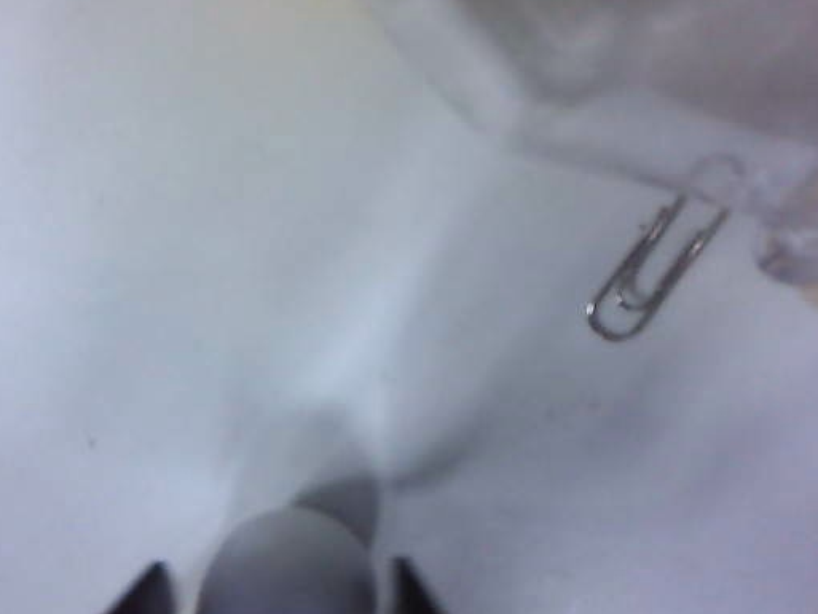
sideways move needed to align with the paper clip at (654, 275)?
5.3 cm to the right
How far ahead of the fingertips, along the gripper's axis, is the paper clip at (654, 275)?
~3.2 cm
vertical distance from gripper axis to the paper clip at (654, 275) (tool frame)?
2.7 cm up
